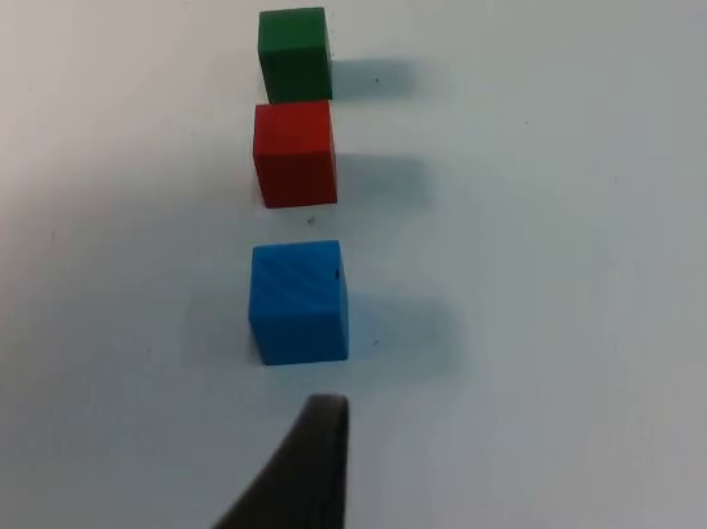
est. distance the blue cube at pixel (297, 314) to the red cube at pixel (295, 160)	12.4 centimeters.
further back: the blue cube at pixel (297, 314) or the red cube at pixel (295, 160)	The red cube.
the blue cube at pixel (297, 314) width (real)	5.1 centimeters.
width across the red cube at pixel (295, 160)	5.0 centimeters.
